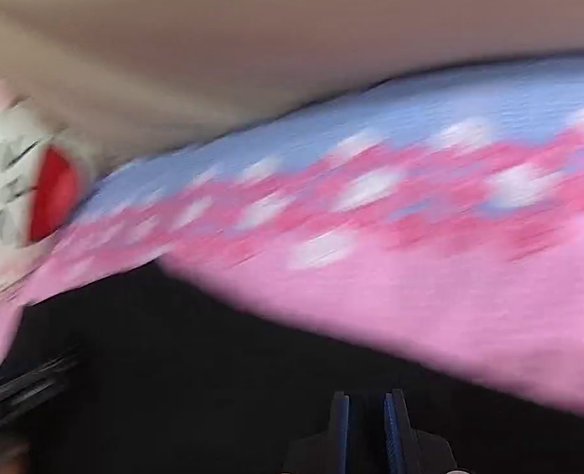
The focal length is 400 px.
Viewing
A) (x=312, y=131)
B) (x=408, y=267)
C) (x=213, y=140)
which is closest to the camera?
(x=408, y=267)

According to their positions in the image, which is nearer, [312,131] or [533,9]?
[533,9]

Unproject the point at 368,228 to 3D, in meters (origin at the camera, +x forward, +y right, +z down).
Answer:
(0.227, 0.044, -0.005)

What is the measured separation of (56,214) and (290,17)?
602 mm

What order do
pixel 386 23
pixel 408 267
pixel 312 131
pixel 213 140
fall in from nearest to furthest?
pixel 408 267 → pixel 386 23 → pixel 312 131 → pixel 213 140

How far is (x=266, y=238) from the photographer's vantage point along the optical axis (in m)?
0.277

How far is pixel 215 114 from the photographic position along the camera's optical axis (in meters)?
0.471

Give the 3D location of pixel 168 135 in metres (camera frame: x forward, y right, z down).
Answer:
(0.555, -0.182, -0.150)

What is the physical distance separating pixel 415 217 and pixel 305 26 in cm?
18.8

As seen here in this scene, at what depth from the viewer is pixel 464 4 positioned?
0.737 ft

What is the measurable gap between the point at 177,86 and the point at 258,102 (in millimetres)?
102

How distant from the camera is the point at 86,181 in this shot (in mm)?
698

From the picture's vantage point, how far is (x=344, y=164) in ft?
0.942

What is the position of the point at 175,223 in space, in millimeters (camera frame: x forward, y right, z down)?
(394, -117, -16)

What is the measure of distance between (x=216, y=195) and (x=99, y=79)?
27.4 centimetres

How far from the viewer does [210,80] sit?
0.411m

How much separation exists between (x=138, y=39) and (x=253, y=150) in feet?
0.578

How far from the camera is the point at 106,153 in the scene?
2.274ft

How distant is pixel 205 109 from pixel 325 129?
19.8 centimetres

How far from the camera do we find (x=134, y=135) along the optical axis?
58.9 centimetres

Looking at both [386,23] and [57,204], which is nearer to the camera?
[386,23]

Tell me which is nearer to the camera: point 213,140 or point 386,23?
point 386,23

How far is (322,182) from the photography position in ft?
0.942
